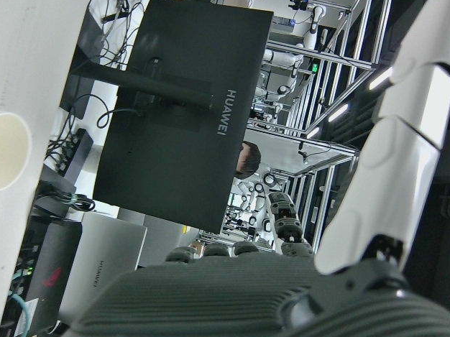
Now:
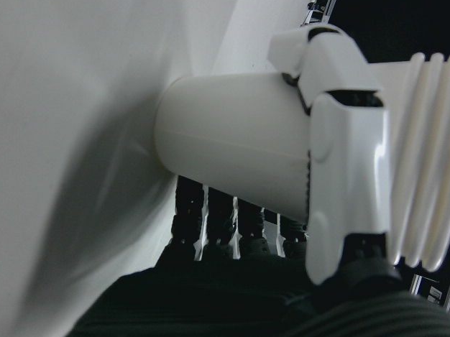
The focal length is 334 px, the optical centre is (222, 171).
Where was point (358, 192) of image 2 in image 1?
out of view
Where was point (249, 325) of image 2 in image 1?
on the gripper
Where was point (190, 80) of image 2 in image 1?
out of view
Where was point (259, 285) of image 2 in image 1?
on the gripper
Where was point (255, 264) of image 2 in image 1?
on the gripper
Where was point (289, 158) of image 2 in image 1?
out of view
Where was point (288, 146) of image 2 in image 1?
out of view
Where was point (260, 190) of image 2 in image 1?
out of view
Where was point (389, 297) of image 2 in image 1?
on the gripper
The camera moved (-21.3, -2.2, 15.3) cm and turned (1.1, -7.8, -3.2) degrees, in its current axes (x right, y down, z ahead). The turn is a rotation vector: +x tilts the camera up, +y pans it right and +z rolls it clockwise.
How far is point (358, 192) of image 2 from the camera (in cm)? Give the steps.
Same point in image 1: out of view, so can't triangulate
Estimated depth ~ 8.1 cm
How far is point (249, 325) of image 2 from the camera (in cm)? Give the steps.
Same point in image 1: it moves with the camera, so can't triangulate
Estimated depth ~ 8.5 cm
